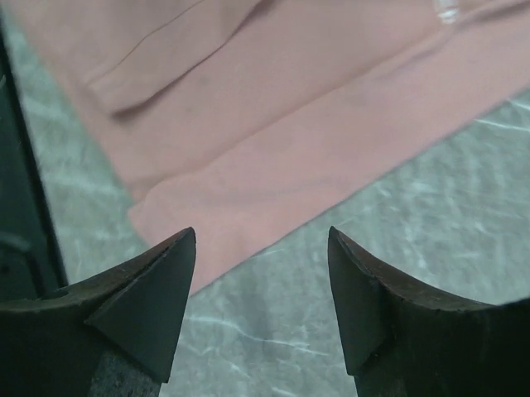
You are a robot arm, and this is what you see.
The horizontal offset in the image from the tool tip to the pink cloth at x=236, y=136 is 2cm left.
For the fingertips to be even with the pink cloth, the arm must advance 12cm.
